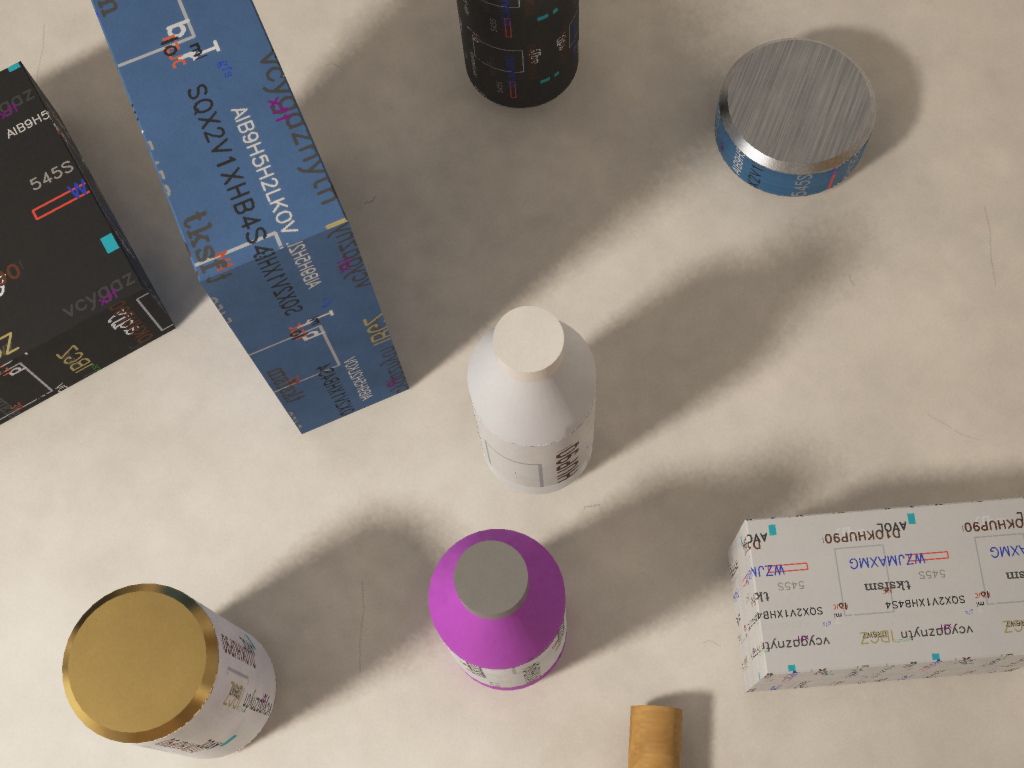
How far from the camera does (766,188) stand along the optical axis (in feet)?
2.40

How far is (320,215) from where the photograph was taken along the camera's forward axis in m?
0.52

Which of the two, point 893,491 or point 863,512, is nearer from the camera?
point 863,512

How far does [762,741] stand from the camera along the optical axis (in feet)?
2.12

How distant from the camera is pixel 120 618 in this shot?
1.822 feet

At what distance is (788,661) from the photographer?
23.02 inches

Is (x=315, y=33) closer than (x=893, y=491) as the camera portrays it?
No

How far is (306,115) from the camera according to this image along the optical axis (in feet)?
2.53

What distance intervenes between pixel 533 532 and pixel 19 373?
27.7 centimetres

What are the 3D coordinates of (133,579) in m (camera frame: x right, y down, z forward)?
(-0.196, 0.101, 0.685)

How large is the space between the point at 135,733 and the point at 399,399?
23.6 cm

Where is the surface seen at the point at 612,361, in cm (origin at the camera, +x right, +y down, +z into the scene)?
(5.4, -1.2, 71.2)

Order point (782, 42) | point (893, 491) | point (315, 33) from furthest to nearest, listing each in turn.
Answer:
point (315, 33), point (782, 42), point (893, 491)

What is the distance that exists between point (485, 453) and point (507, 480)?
0.02 metres

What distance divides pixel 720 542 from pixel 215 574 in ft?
0.86

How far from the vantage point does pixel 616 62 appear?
772 millimetres

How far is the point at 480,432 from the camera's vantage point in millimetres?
641

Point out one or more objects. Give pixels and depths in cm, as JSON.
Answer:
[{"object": "bottle", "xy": [500, 608], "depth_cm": 52.7}]
